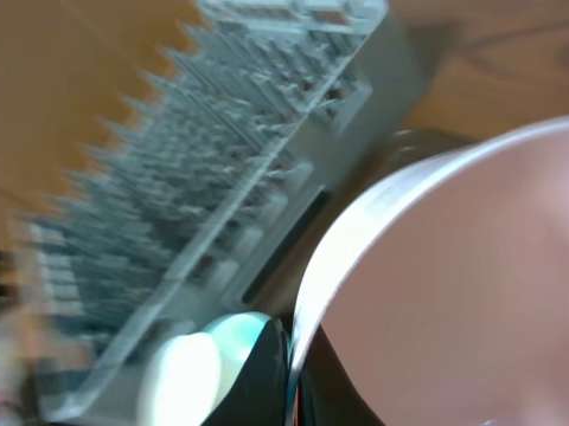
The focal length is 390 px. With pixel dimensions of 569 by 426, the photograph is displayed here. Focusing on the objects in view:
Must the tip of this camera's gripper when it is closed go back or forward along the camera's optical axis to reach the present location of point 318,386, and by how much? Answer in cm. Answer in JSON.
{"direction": "back", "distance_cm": 3.0}

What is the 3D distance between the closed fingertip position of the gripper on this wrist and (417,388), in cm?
6.7

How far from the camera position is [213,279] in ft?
1.196

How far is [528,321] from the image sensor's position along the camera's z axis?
0.136 metres

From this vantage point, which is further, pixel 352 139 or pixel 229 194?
pixel 229 194

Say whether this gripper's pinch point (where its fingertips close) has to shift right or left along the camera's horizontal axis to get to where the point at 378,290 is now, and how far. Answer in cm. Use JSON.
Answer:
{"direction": "right", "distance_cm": 3.2}

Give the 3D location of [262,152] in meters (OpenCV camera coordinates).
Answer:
(-0.029, -0.080, 0.507)

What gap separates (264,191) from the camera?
0.359m

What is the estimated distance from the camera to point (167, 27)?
0.842m

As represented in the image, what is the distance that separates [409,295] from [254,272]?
0.264 meters

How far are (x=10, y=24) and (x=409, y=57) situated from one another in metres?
0.741

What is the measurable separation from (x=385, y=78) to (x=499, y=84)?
0.343ft

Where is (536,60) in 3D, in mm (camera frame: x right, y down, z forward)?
(229, -139, 346)

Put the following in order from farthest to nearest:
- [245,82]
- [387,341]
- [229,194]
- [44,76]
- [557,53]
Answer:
[44,76] → [245,82] → [229,194] → [557,53] → [387,341]

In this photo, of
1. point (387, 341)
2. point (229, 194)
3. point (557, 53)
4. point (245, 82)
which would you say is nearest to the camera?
point (387, 341)

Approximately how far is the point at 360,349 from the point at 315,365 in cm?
6.3

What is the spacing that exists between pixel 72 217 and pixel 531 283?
68.1cm

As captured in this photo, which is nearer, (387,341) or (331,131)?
(387,341)

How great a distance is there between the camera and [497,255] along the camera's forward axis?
13.1cm

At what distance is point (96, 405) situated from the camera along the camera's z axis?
0.343 m

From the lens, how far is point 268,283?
395 millimetres

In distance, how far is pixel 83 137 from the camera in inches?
32.89

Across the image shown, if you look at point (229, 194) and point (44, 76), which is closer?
point (229, 194)

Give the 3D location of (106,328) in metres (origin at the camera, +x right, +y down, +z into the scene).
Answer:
(-0.222, 0.144, 0.477)

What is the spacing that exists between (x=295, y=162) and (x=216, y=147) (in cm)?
24.5

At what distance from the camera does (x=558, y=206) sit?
120 mm

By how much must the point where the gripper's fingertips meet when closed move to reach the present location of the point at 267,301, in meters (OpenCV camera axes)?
(-0.017, 0.056, 0.299)
